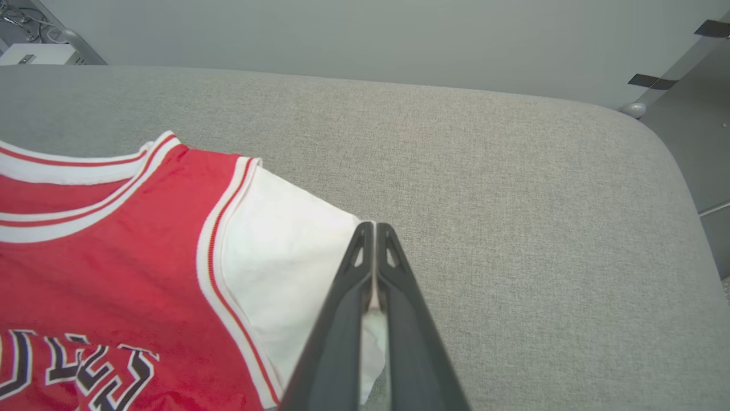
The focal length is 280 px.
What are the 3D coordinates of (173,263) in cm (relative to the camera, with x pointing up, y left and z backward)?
(-3.1, 10.2, -14.7)

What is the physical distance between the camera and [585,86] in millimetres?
455

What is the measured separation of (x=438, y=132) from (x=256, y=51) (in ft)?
1.451

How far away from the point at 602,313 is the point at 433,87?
278 millimetres

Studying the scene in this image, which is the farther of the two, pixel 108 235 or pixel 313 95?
pixel 313 95

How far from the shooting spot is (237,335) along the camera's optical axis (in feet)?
0.490

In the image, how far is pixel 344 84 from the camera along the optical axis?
13.21 inches

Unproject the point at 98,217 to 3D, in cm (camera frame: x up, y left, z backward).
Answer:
(-0.8, 16.3, -16.6)

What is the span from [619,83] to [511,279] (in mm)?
447

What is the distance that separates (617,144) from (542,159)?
3.81 inches

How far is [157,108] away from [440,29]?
0.405m

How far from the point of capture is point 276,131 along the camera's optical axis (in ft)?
0.943

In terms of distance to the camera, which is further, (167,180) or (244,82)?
(244,82)

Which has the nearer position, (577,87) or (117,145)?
(117,145)

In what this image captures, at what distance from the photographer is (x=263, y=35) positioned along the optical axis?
0.506 m

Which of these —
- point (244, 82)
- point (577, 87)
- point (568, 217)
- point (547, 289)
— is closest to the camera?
point (547, 289)

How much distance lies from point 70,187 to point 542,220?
1.182 ft

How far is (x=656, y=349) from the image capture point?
7.85 inches

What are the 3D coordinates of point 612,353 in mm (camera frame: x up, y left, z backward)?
(-110, -183, -198)

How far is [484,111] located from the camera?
12.09 inches

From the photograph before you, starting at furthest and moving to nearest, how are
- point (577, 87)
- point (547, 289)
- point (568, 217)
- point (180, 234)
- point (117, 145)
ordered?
point (577, 87) → point (117, 145) → point (568, 217) → point (547, 289) → point (180, 234)

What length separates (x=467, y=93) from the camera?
0.327 meters

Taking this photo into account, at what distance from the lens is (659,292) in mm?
218
